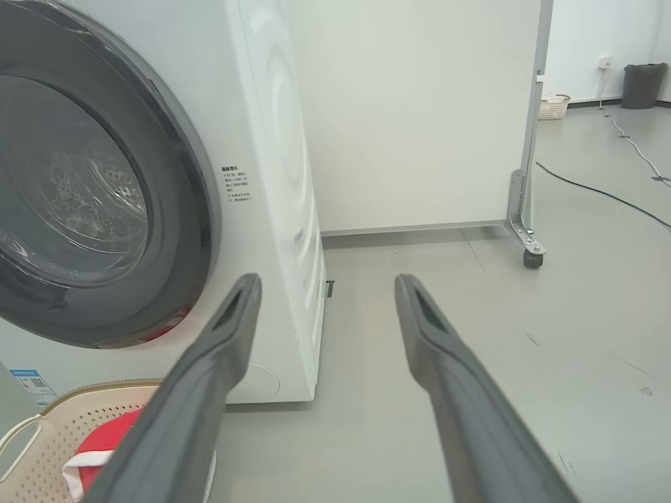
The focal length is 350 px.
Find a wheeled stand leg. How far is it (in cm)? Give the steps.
Pixel: (522, 233)
Opposite edges: (511, 182), (533, 268)
Size in the image = √((533 − 511)² + (268 − 182)²) = 89 px
Real size ≈ 24.2 cm
Depth = focal length × real size ÷ size in the image = 350 × 24.2 ÷ 89 = 95.2 cm
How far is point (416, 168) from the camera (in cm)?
96.1
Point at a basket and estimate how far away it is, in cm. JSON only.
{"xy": [553, 106], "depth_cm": 216.6}
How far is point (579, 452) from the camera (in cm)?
49.6
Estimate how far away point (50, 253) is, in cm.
53.0
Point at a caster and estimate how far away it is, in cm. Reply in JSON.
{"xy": [531, 259], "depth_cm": 89.1}
